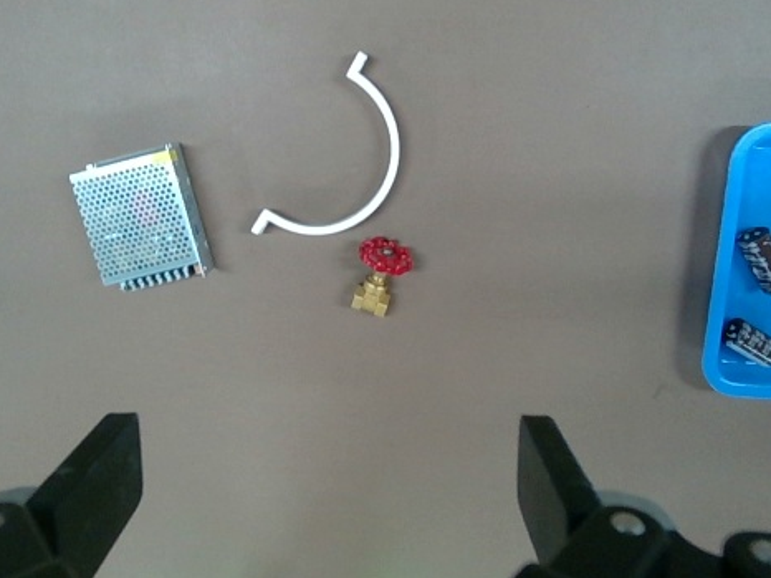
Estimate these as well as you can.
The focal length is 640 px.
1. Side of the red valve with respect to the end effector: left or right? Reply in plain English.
Relative to the gripper, the red valve is on the right.
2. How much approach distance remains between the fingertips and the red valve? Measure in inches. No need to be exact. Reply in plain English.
Projected onto the approach axis, the distance from the fingertips to the red valve comes to 17 inches.
